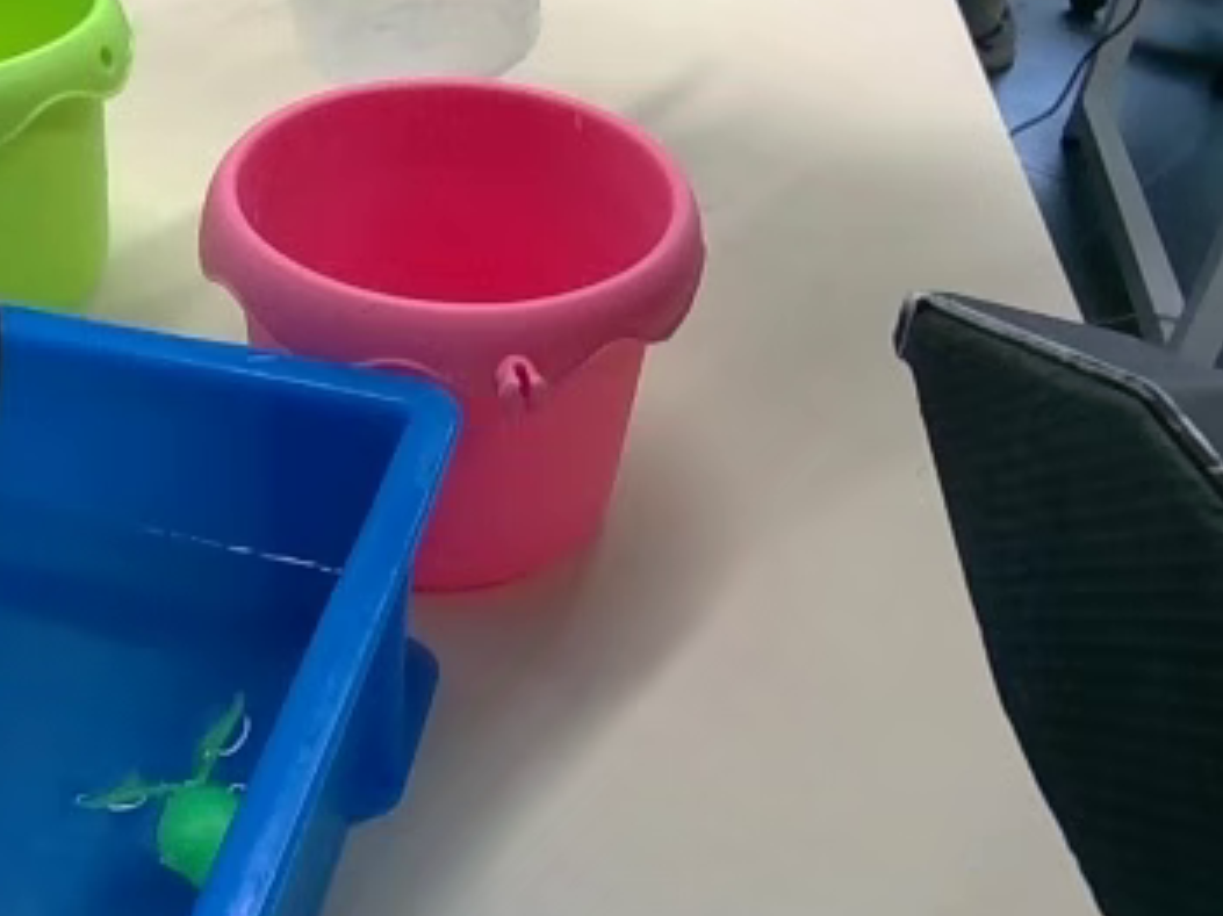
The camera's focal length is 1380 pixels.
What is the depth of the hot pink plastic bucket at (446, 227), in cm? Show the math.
Real span ≈ 12.4 cm
Edge pixels: (351, 87), (616, 476)
Apparent span = sqrt((616 - 351)^2 + (476 - 87)^2) = 471 px
Depth = focal length * real span / apparent span = 1380 * 12.4 / 471 = 36.3 cm
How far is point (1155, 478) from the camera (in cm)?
7.1
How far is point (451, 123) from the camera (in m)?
0.374
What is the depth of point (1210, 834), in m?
0.067
